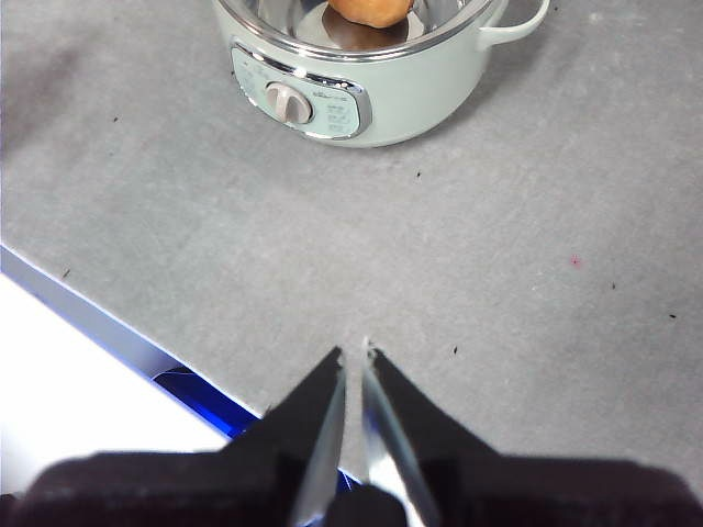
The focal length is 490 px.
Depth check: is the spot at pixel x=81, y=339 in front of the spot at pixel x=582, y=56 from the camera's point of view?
yep
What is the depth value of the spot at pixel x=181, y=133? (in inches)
19.1 in
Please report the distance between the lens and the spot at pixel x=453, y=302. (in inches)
17.0 in
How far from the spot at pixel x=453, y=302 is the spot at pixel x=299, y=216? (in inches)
6.3 in
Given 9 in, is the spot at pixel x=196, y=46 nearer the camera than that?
nope
